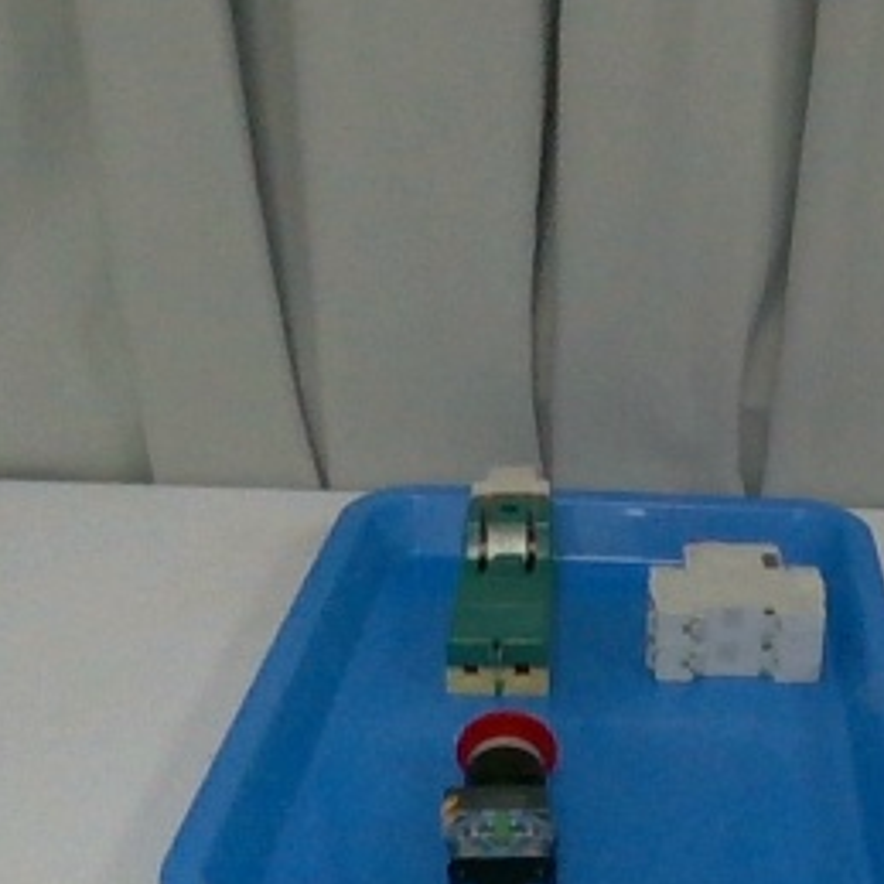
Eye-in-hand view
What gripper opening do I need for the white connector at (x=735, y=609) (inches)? around 3.0 inches
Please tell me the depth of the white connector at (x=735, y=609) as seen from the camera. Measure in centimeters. around 59.1 centimeters
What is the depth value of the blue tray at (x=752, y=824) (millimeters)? around 529 millimeters
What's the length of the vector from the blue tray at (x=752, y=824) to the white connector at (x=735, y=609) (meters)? around 0.105 meters
